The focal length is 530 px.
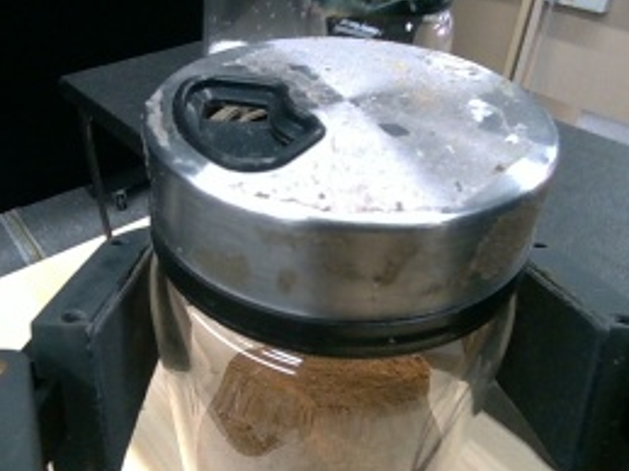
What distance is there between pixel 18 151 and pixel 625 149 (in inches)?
51.94

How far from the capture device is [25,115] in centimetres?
121.4

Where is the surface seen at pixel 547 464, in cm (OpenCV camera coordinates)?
(16.5, 16.3, 39.0)

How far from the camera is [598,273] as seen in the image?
21.6cm

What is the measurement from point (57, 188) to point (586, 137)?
1.371 m

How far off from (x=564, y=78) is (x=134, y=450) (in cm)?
164.2

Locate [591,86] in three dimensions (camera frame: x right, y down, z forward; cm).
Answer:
(79.5, -43.2, 157.3)

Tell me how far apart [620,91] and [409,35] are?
5.213 ft

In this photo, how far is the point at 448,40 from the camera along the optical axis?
206 mm

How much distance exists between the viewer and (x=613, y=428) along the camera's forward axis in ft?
0.251

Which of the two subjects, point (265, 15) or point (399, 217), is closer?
point (399, 217)

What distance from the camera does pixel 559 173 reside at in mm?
276

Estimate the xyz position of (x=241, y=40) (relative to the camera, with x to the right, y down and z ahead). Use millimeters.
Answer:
(-36, -96, 256)

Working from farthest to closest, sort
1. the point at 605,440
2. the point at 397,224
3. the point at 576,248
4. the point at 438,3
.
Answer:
the point at 576,248
the point at 438,3
the point at 605,440
the point at 397,224

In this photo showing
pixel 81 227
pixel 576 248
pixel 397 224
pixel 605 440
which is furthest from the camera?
pixel 81 227

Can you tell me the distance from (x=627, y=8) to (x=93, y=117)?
1.538m

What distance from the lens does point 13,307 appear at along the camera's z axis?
1.531 ft

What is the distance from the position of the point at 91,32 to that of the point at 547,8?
1271 millimetres

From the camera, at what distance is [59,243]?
1364mm

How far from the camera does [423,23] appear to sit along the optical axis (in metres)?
0.189

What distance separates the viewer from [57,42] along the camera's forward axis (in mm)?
1178

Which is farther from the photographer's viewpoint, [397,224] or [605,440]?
[605,440]

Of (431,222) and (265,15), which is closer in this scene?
(431,222)
